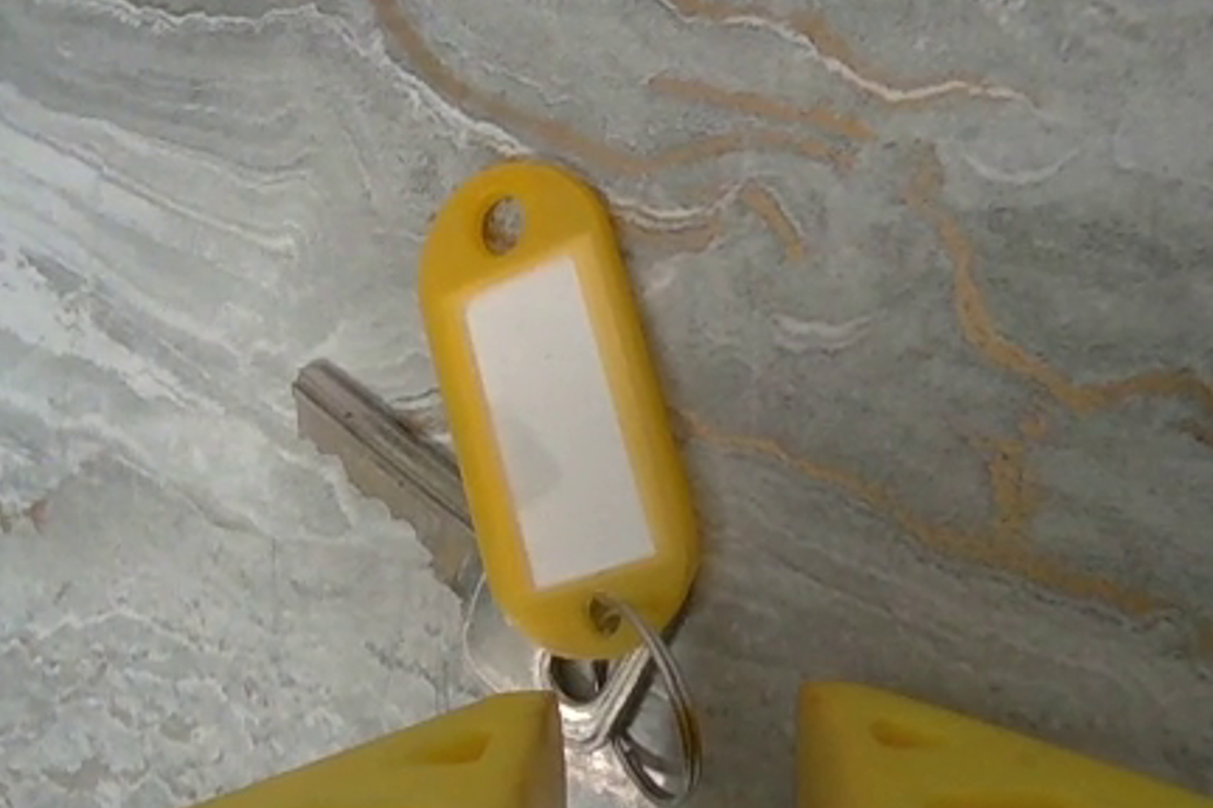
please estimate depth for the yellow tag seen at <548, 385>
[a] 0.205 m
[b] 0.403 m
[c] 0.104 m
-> c
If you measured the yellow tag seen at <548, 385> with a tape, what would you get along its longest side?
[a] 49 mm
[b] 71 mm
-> a
